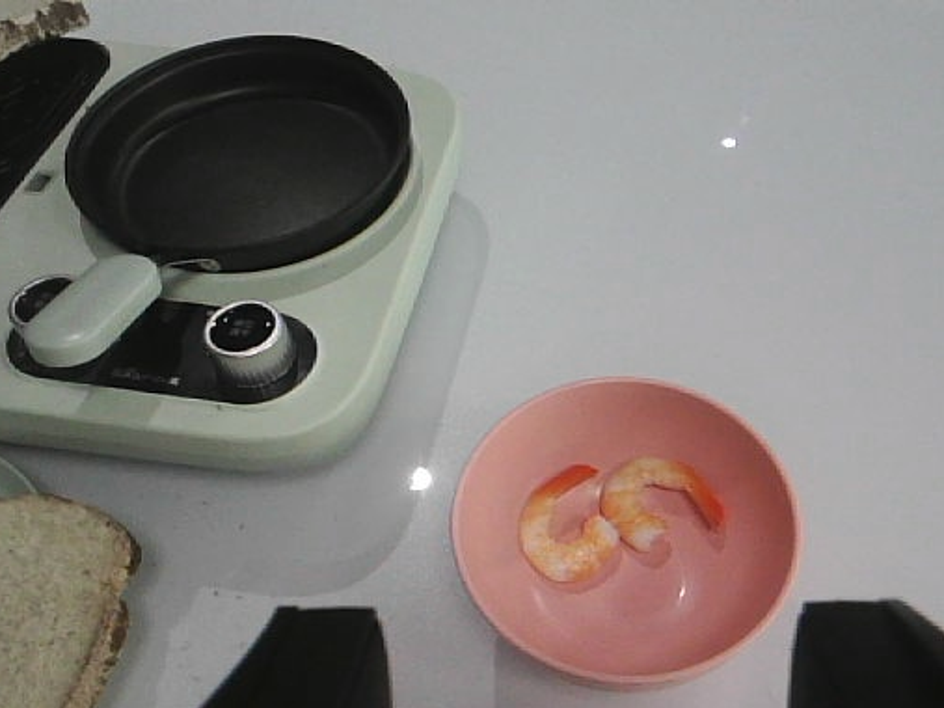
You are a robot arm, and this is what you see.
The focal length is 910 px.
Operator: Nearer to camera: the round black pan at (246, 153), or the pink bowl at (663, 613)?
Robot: pink bowl
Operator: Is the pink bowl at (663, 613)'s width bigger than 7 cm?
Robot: yes
